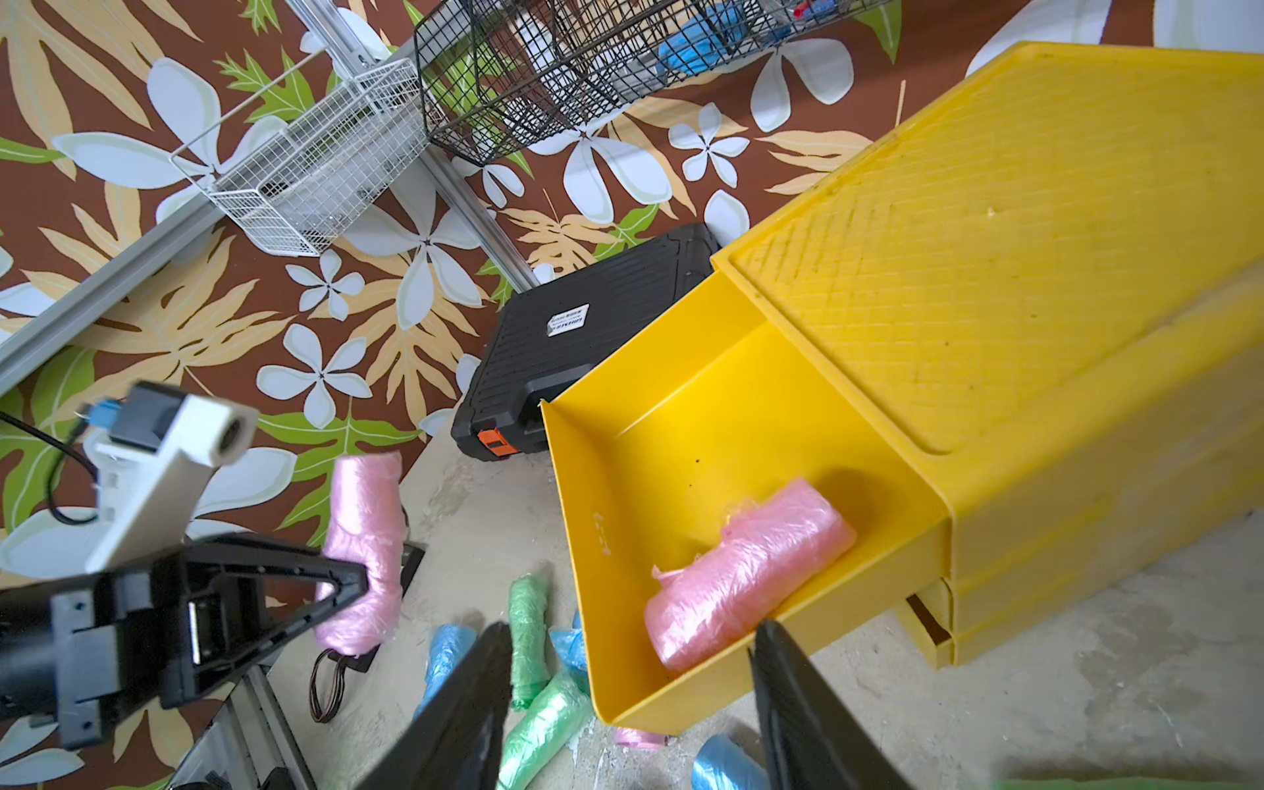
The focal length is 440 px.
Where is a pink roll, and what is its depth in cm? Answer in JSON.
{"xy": [746, 568], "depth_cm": 19.7}
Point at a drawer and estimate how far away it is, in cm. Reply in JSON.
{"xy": [602, 493], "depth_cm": 28.6}
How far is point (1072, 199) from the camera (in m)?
0.18
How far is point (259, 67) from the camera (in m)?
0.59
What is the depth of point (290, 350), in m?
0.65
